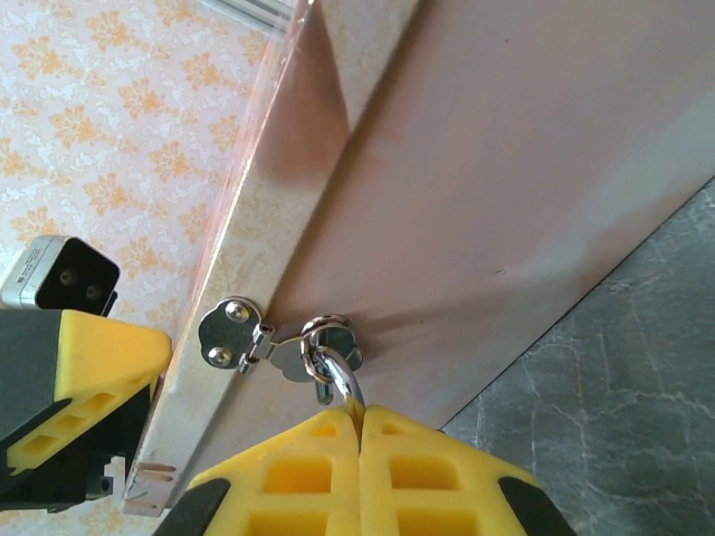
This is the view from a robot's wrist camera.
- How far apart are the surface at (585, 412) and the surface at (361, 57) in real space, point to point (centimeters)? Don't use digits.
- Nine centimetres
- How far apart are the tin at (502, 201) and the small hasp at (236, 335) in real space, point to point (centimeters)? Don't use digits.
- Six centimetres
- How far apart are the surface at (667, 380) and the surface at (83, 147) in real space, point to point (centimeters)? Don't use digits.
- Sixty-eight centimetres
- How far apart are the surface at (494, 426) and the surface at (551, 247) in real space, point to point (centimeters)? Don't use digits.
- Six centimetres
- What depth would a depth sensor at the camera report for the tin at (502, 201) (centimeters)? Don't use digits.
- Eight centimetres
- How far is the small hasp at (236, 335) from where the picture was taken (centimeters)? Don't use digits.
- Ten centimetres
